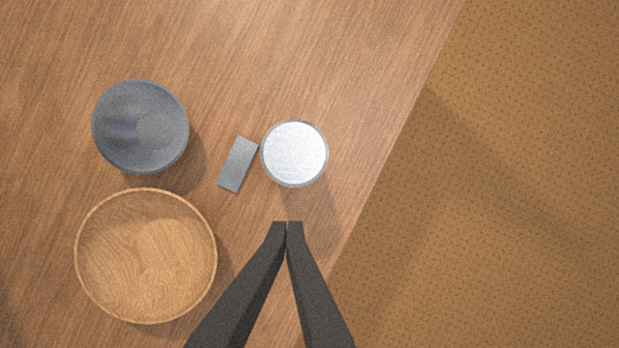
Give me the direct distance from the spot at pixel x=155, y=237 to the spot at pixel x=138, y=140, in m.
0.132 meters
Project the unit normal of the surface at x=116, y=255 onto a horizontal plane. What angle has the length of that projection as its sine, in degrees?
39°
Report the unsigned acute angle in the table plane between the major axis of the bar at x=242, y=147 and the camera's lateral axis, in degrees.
64°
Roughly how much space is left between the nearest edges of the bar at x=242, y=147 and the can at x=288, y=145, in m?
0.018 meters
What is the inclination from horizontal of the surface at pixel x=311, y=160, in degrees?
0°
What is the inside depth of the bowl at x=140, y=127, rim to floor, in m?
0.038 meters
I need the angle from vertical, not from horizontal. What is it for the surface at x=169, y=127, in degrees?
89°
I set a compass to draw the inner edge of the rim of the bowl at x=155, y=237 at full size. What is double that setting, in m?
0.161 meters
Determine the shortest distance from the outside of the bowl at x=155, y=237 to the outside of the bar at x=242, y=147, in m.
0.044 meters
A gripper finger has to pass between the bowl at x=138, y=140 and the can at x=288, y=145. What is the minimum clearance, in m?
0.097 meters
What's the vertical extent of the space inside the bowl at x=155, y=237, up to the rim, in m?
0.047 meters
